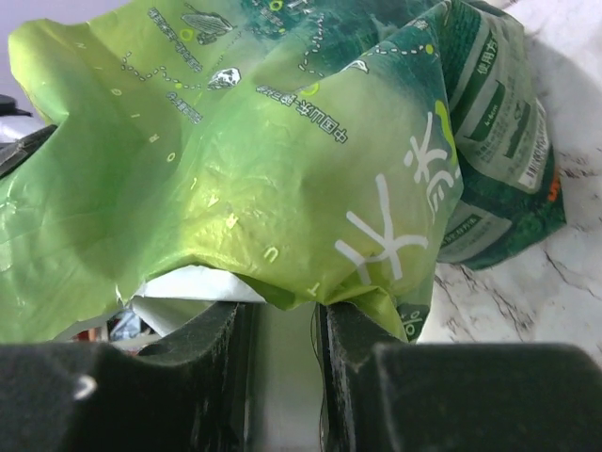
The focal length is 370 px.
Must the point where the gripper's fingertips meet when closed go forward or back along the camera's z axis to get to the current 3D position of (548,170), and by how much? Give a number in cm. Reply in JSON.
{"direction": "forward", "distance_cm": 2.6}

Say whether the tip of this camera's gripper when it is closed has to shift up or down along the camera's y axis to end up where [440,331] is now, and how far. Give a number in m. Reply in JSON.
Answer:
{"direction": "down", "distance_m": 0.052}

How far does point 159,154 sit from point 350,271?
0.079 meters

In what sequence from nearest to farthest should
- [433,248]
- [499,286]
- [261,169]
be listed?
1. [261,169]
2. [433,248]
3. [499,286]

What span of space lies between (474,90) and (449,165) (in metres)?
0.032

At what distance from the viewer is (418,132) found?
0.359 ft

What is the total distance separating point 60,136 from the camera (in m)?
0.111

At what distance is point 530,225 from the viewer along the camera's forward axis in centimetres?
18.0

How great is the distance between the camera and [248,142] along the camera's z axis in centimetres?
10.1

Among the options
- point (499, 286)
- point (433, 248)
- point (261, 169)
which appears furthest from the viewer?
point (499, 286)

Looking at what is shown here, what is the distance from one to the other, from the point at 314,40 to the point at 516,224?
0.421ft

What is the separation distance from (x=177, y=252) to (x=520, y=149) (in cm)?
14.1

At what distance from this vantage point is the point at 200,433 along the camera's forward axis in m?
0.064

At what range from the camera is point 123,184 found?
123 mm

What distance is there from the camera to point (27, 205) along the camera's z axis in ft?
0.341

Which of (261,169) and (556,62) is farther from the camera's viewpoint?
(556,62)

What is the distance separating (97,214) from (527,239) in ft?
0.631

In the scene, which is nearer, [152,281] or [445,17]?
[152,281]

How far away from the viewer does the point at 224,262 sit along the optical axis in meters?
0.093

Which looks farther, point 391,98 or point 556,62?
point 556,62

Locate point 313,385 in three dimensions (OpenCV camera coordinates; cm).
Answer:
(0.3, 4.7, 10.9)

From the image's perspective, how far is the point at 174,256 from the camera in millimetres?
99

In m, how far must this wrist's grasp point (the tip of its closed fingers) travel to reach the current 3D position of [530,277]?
0.141

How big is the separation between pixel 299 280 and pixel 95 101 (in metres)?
0.096

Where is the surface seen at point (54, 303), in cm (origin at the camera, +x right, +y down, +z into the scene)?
(-7.0, 2.1, 10.3)

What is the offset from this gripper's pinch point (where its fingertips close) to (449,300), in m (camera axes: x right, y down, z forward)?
(0.103, 0.029, 0.097)

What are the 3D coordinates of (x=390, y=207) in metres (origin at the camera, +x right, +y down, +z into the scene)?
(0.024, -0.006, 0.103)
